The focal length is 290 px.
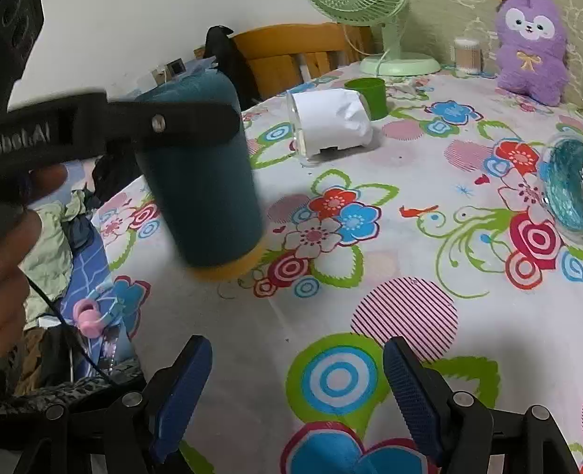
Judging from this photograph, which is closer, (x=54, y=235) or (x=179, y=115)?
(x=179, y=115)

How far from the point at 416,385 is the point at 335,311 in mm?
88

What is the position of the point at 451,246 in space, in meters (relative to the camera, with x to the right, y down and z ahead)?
(0.107, 0.004, 0.173)

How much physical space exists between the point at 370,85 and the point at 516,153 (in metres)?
0.205

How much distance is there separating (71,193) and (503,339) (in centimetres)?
150.8

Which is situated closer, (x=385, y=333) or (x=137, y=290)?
(x=385, y=333)

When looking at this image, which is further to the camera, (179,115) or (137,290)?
(137,290)

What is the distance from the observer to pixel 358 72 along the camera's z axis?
0.524 metres

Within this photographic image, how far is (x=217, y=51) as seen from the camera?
858 millimetres

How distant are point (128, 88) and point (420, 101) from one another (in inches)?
52.47

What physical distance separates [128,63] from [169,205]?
1.428 metres

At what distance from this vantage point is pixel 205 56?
40.98 inches

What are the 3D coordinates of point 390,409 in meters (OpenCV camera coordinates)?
(0.048, 0.082, 0.116)

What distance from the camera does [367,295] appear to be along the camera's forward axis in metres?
0.166

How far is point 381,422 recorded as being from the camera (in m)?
0.112

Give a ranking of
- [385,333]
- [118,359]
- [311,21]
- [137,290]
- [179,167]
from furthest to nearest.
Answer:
1. [311,21]
2. [118,359]
3. [137,290]
4. [385,333]
5. [179,167]

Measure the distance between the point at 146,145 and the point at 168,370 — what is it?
80 mm

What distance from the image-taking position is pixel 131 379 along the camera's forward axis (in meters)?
0.339

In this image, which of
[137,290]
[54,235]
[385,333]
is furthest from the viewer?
[54,235]

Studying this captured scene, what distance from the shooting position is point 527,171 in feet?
0.667

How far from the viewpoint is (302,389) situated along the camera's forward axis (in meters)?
0.135

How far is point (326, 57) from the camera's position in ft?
2.338

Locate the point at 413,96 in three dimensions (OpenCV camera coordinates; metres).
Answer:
(0.183, -0.220, 0.376)
